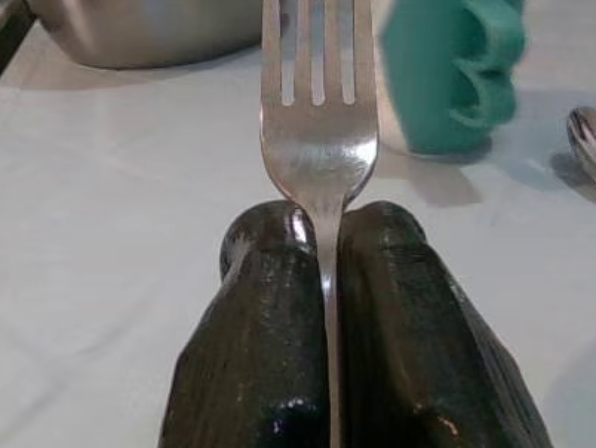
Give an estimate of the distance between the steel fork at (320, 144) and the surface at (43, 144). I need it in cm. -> About 28.2 cm.
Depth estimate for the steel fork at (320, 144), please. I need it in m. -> About 0.115 m.
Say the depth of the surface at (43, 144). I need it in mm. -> About 348 mm.
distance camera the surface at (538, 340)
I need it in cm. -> About 19.2 cm.
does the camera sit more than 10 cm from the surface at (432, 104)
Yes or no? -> Yes.
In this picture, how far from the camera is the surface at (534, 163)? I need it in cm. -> About 27.9 cm.
